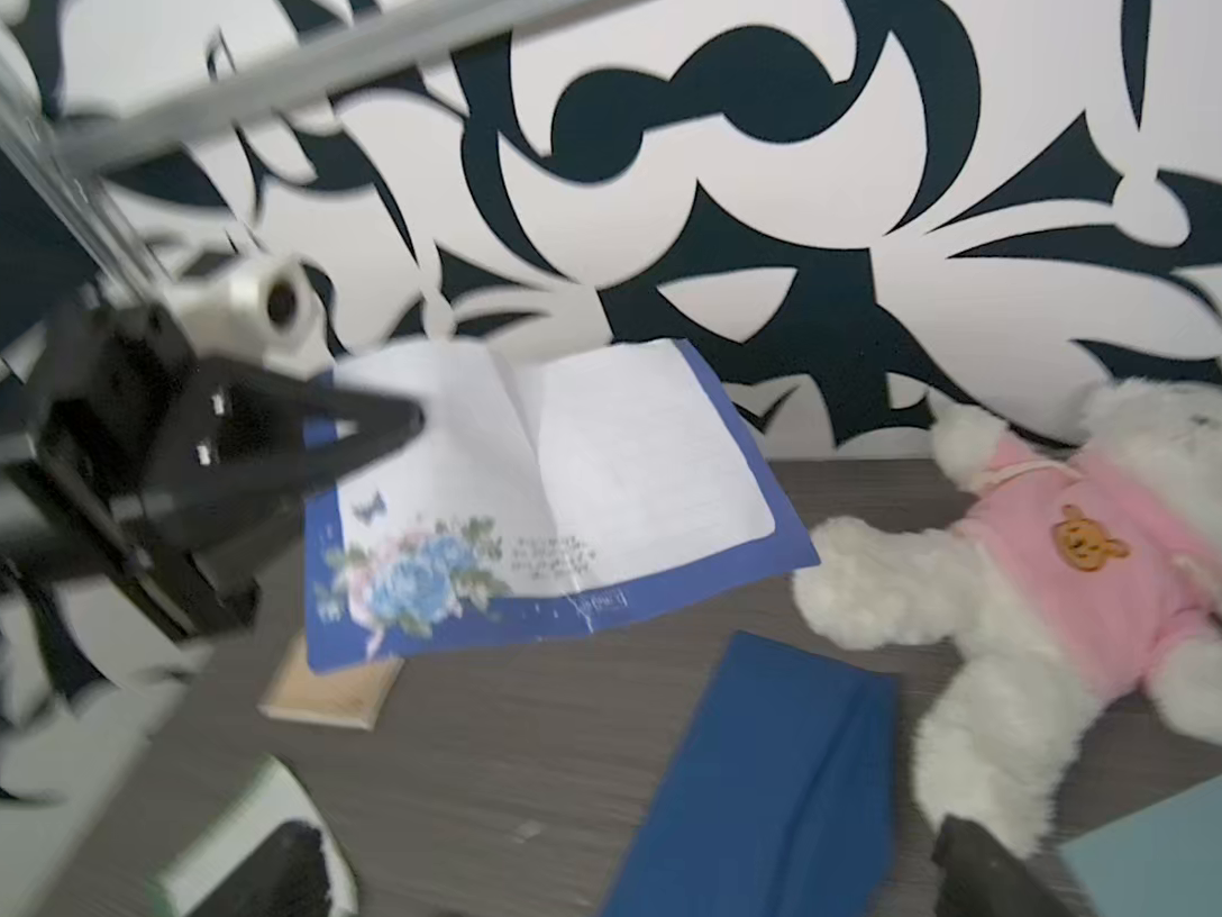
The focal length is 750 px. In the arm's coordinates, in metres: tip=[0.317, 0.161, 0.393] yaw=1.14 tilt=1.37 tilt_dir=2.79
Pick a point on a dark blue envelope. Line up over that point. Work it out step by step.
Dark blue envelope: pixel (759, 854)
Going straight down, the gripper lands: below the image
Gap right in the image ≈ -0.062 m
Gap up in the image ≈ 0.160 m
Image right, in the arm's axes = (cos(yaw), sin(yaw)) = (cos(1.14), sin(1.14)) = (0.418, 0.909)
Image up, in the arm's axes = (-sin(yaw), cos(yaw)) = (-0.909, 0.418)
Move = gap right × image right + gap up × image up = -0.062 × (0.418, 0.909) + 0.160 × (-0.909, 0.418) = (-0.171, 0.011) m
Target = tip + move = (0.317, 0.161) + (-0.171, 0.011) = (0.146, 0.172) m
Length of the move = √((-0.171)² + 0.011²) = 0.171 m
Lined up before the move (within 0.02 m)? 0.171 ≥ 0.02, so no
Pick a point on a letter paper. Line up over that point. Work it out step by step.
Letter paper: pixel (540, 495)
Going straight down, the gripper lands: below the image
Gap right in the image ≈ -0.067 m
Gap up in the image ≈ 0.152 m
Image right, in the arm's axes = (cos(yaw), sin(yaw)) = (cos(1.14), sin(1.14)) = (0.418, 0.909)
Image up, in the arm's axes = (-sin(yaw), cos(yaw)) = (-0.909, 0.418)
Move = gap right × image right + gap up × image up = -0.067 × (0.418, 0.909) + 0.152 × (-0.909, 0.418) = (-0.166, 0.003) m
Target = tip + move = (0.317, 0.161) + (-0.166, 0.003) = (0.151, 0.164) m
Length of the move = √((-0.166)² + 0.003²) = 0.166 m
Lined up before the move (within 0.02 m)? 0.166 ≥ 0.02, so no
